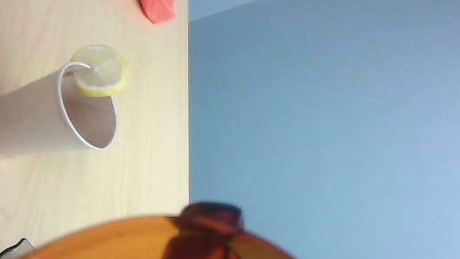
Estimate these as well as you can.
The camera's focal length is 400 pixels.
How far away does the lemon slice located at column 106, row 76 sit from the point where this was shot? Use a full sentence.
Relative to the camera, the lemon slice located at column 106, row 76 sits at a depth of 34.7 centimetres.

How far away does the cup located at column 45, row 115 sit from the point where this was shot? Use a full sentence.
Relative to the camera, the cup located at column 45, row 115 sits at a depth of 31.2 centimetres.

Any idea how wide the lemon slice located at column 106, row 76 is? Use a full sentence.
The physical width of the lemon slice located at column 106, row 76 comes out to 4.5 centimetres.

